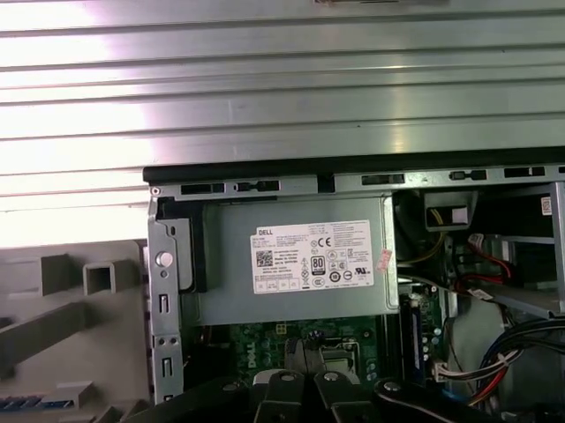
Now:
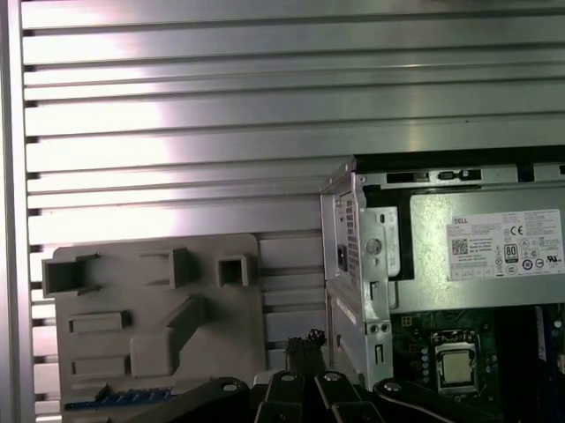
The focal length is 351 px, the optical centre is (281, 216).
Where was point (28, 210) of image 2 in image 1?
out of view
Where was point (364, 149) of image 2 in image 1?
[249, 155]
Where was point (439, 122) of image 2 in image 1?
[327, 127]
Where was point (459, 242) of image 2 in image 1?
[264, 254]
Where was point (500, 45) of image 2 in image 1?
[391, 49]
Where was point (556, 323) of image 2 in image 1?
[436, 331]
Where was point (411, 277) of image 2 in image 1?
[205, 289]
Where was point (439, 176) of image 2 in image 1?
[234, 187]
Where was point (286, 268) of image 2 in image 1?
hidden
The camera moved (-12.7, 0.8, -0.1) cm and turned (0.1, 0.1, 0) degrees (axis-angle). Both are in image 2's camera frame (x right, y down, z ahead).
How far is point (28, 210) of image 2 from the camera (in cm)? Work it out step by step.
In image 1: out of view, so can't triangulate
Depth: about 37.7 cm
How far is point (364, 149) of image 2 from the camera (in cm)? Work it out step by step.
In image 1: (249, 155)
Lens distortion: small
Without the rotation = (249, 155) rotated by (-0.1, -0.1, 0) degrees = (248, 156)
Disparity in x = 248 - 364 = -116 px
Pixels from centre = 248 - 281 = -33 px
Depth = (focal length * move right - pixels from centre * move ahead) / disparity = (351 * (-12.7) - (-33) * (-0.1)) / (-116) = (-4457.7 - 3.3) / (-116) = -4461 / (-116) = 38.5 cm
